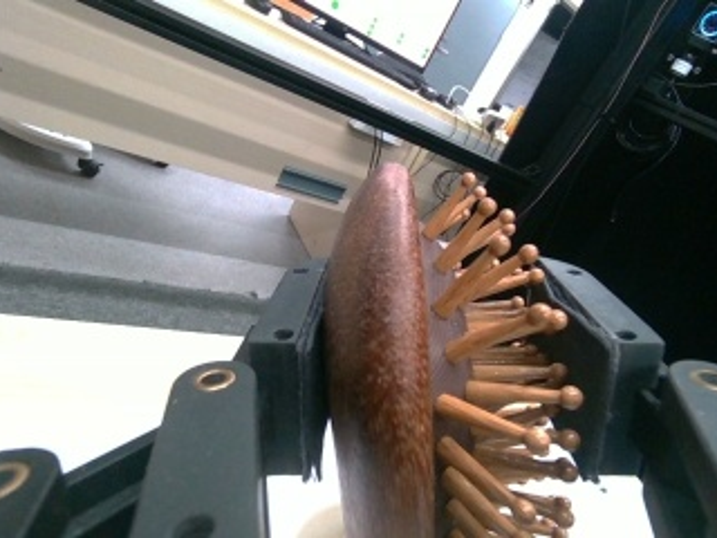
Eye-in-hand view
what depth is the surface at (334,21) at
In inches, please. 57.8
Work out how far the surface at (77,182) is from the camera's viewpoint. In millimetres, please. 1550
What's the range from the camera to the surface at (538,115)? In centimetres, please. 122.6
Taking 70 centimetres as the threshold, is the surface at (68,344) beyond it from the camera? no
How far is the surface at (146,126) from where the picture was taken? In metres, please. 1.174
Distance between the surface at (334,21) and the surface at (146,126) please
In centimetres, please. 66.7
